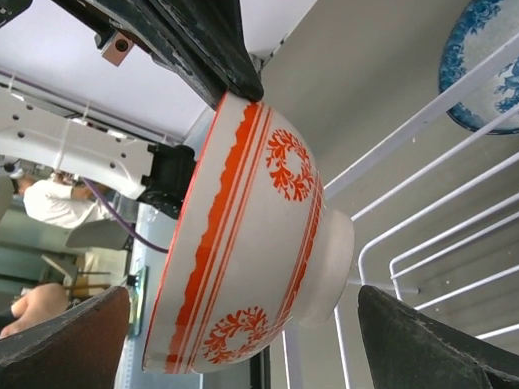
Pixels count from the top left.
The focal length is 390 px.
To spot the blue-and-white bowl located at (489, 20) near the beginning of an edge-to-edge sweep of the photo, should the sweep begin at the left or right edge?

Right

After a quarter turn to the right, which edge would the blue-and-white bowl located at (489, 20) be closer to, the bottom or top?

Bottom

